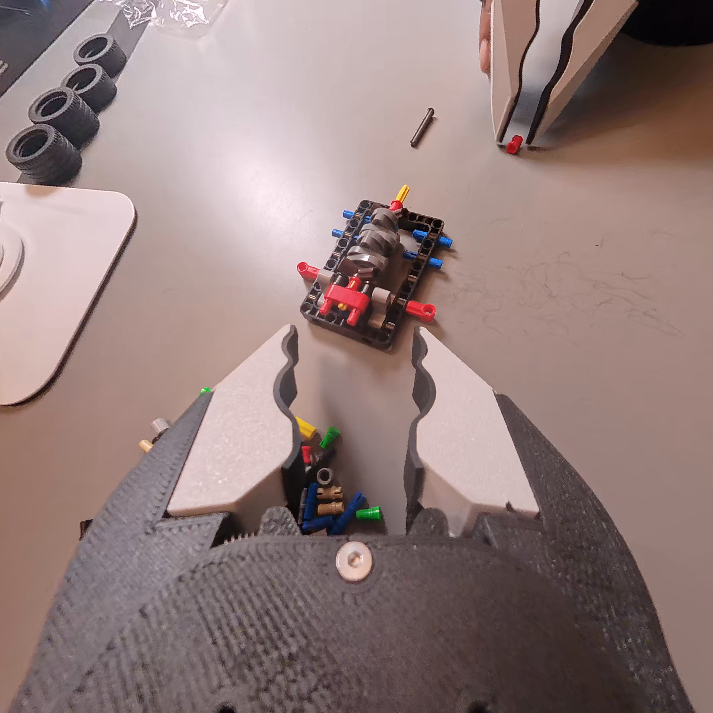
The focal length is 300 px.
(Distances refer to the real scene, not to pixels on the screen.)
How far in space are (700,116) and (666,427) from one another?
0.662ft

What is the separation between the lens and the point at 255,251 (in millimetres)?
203

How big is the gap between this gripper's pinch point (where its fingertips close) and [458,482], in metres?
0.098

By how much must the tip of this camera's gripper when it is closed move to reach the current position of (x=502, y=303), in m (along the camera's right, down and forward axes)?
(0.082, -0.015, 0.015)

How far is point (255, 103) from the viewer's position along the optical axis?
25.0 cm

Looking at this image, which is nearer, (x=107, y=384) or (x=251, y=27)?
(x=107, y=384)

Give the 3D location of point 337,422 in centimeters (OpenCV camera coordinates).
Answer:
(-1.0, 3.5, 16.0)

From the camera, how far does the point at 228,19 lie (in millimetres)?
292

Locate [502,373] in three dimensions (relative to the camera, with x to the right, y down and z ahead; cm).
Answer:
(7.7, 0.9, 15.7)

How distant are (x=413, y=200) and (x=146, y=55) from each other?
0.324m

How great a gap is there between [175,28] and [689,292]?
0.482m

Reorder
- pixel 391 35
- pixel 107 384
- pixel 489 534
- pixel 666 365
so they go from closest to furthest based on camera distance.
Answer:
pixel 489 534 → pixel 666 365 → pixel 107 384 → pixel 391 35

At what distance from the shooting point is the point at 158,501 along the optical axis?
0.205 ft

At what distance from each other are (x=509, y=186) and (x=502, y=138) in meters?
0.035

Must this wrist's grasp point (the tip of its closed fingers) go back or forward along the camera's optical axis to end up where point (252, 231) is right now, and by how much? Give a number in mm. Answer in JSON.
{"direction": "forward", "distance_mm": 55}

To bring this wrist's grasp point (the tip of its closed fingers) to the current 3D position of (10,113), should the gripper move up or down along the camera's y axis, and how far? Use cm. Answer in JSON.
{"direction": "up", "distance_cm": 22.5}

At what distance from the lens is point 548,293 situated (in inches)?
6.55

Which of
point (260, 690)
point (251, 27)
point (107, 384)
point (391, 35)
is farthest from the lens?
point (251, 27)

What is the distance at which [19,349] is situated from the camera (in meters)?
0.199

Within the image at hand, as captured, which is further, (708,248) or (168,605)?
(708,248)

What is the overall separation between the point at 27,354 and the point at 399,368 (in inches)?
9.54

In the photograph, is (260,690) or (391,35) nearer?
(260,690)

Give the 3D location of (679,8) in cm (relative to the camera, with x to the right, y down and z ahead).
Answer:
(21.3, -23.0, 19.7)

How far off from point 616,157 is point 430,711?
27.2cm

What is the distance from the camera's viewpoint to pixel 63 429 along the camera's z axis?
180mm

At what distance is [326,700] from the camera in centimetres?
3.7

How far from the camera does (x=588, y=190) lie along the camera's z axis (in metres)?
0.182
